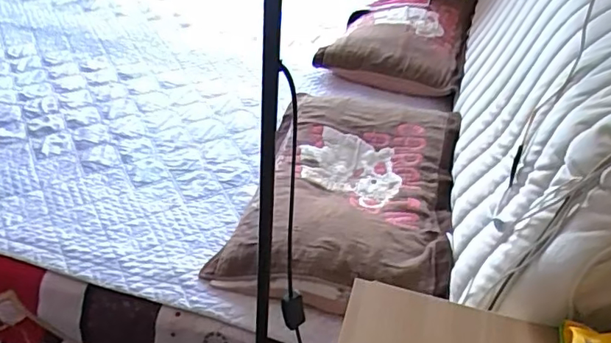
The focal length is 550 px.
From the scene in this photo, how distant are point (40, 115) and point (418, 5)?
1.304 m

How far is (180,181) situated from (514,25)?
2.999 feet

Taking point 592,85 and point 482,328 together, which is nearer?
point 482,328

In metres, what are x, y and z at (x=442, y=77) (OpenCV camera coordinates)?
(0.400, -0.274, 1.594)

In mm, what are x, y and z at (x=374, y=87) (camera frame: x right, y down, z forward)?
(204, -250, 1619)

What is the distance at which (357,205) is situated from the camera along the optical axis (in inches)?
44.83

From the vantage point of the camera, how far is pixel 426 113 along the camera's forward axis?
1.382 meters

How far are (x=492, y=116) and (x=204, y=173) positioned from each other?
26.12 inches

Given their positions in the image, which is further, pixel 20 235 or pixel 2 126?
pixel 2 126

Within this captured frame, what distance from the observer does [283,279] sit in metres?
0.967

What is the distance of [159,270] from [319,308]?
318 millimetres

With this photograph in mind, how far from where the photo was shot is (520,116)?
1.031 meters

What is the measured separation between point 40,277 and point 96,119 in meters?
0.480

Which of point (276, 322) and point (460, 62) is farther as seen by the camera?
point (460, 62)

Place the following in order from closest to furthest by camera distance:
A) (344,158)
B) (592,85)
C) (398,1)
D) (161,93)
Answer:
(592,85), (344,158), (161,93), (398,1)

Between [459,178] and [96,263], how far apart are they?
0.753 meters

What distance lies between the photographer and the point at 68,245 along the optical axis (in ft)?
3.537

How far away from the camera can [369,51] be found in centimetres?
166.4

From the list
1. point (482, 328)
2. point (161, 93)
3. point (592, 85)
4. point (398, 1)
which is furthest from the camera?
point (398, 1)

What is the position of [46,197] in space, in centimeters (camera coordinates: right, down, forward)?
(-55.6, 5.6, 117.5)

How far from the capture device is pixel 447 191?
117.7 cm

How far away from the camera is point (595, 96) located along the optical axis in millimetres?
748

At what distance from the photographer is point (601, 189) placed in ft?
2.048
